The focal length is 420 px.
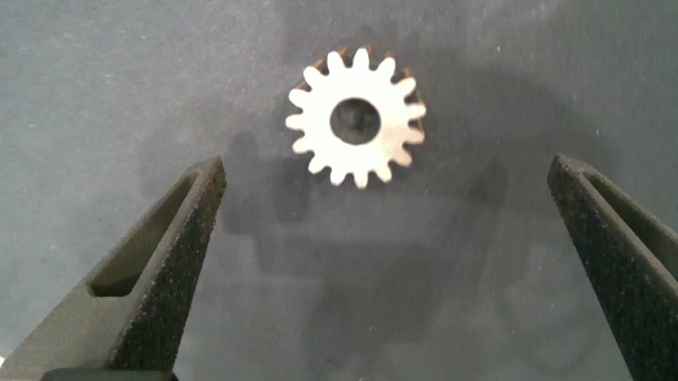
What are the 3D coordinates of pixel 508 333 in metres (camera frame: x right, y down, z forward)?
(0.073, 0.062, 0.179)

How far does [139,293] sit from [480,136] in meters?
0.118

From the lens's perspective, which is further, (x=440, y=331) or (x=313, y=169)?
(x=440, y=331)

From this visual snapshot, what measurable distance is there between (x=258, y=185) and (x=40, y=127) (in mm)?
89

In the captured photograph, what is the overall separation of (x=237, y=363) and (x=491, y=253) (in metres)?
0.129

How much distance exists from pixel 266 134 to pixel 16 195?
11.5cm

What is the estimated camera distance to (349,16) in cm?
13.7

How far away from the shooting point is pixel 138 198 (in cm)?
17.4

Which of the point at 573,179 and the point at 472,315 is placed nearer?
the point at 573,179

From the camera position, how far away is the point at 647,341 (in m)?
0.081

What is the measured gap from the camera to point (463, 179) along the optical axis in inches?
6.08

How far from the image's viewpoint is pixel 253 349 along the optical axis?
0.652 ft

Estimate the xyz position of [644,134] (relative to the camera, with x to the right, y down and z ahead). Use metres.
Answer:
(0.105, -0.019, 0.140)

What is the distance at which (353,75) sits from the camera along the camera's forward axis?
0.121 m

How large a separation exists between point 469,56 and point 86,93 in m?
0.140

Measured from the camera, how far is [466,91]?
0.466 feet

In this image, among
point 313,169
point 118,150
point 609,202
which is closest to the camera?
point 609,202

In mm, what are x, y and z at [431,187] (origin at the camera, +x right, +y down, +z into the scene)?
(35, -1, 157)

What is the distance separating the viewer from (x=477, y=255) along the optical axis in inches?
6.55

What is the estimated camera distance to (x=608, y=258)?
0.093 metres

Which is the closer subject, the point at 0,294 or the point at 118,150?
the point at 118,150

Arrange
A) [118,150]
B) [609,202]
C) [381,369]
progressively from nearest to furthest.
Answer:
[609,202], [118,150], [381,369]

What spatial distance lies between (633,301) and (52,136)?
0.649ft
